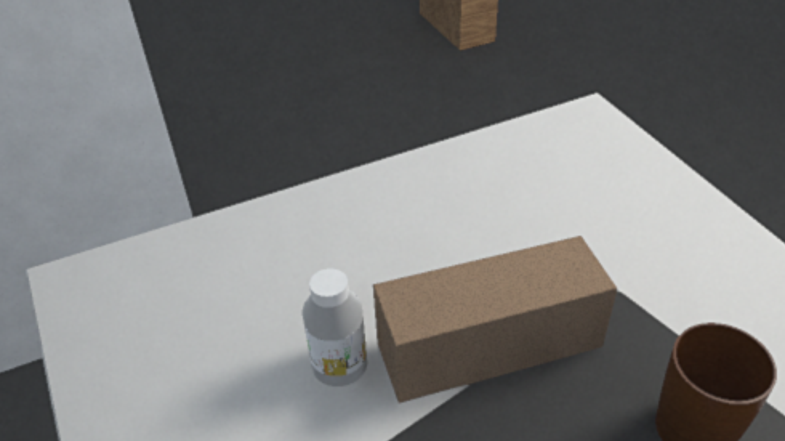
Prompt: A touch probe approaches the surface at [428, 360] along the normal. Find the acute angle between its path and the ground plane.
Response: 0 degrees

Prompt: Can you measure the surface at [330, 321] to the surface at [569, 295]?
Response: 197 millimeters

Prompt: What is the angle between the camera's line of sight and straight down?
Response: 48 degrees

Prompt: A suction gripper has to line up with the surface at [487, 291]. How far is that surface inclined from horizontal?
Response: 0 degrees

